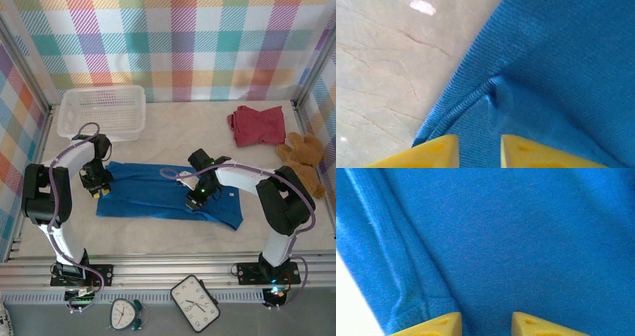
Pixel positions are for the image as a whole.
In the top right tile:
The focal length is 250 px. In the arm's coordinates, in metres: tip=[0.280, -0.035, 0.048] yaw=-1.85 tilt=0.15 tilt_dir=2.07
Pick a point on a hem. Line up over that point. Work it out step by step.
Hem: pixel (469, 110)
Going straight down, the gripper lands at: (486, 94)
Error right in the image ≈ -0.008 m
Error up in the image ≈ -0.011 m
Image right, in the arm's axes = (cos(yaw), sin(yaw)) = (cos(-1.85), sin(-1.85)) = (-0.276, -0.961)
Image up, in the arm's axes = (-sin(yaw), cos(yaw)) = (0.961, -0.276)
Move = error right · image right + error up · image up = -0.008 · (-0.276, -0.961) + (-0.011) · (0.961, -0.276) = (-0.008, 0.011) m
New position = tip + move = (0.280, -0.035) + (-0.008, 0.011) = (0.272, -0.024) m
Length of the move = √((-0.008)² + 0.011²) = 0.014 m
Lined up before moving (within 0.02 m)? 0.014 < 0.02, so yes
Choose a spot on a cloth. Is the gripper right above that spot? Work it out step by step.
Cloth: pixel (584, 58)
Going straight down, the gripper lands at: (486, 94)
Error right in the image ≈ 0.041 m
Error up in the image ≈ 0.021 m
Image right, in the arm's axes = (cos(yaw), sin(yaw)) = (cos(-1.85), sin(-1.85)) = (-0.276, -0.961)
Image up, in the arm's axes = (-sin(yaw), cos(yaw)) = (0.961, -0.276)
Move = error right · image right + error up · image up = 0.041 · (-0.276, -0.961) + 0.021 · (0.961, -0.276) = (0.009, -0.045) m
New position = tip + move = (0.280, -0.035) + (0.009, -0.045) = (0.289, -0.080) m
Length of the move = √(0.009² + (-0.045)²) = 0.046 m
Lined up (within 0.02 m)? 0.046 ≥ 0.02, so no
